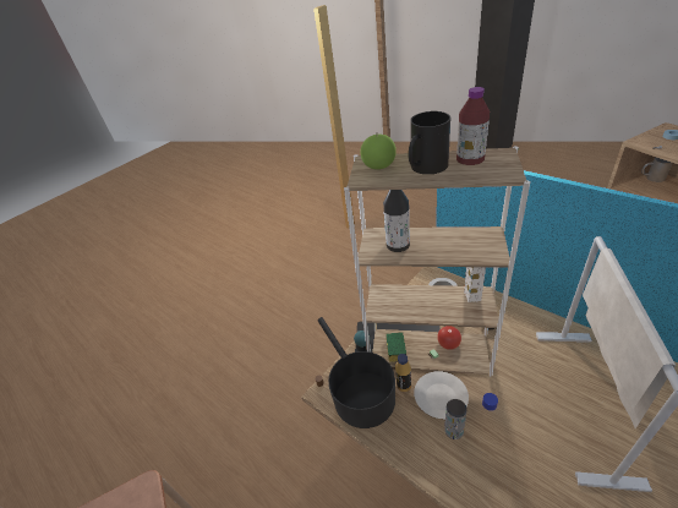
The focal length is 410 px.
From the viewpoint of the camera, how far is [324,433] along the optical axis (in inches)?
76.46

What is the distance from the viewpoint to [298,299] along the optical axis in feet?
8.773

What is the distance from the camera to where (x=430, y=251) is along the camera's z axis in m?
1.069

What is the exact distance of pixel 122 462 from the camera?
1958 millimetres

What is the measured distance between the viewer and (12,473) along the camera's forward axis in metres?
1.985

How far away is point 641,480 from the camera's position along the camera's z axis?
1005 millimetres

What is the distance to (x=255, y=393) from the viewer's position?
2.164 metres

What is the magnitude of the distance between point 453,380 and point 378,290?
0.364m

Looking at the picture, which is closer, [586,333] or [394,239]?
[394,239]

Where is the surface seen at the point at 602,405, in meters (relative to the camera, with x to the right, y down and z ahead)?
(0.755, 0.436, 1.170)

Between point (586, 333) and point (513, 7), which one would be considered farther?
point (513, 7)

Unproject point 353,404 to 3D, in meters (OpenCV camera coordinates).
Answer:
(0.044, 0.475, 1.265)

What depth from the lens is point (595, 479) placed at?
1.019 m

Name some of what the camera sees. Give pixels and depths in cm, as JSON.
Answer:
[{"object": "box", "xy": [474, 283], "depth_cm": 116.6}, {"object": "pot", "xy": [361, 386], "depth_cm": 131.1}, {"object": "plate", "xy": [438, 393], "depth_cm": 125.8}, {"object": "bottle", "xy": [403, 373], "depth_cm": 121.9}]

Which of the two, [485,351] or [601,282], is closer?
[601,282]

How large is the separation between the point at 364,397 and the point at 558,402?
1.874 ft

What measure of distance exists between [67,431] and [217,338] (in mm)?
903

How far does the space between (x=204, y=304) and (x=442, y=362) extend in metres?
1.901
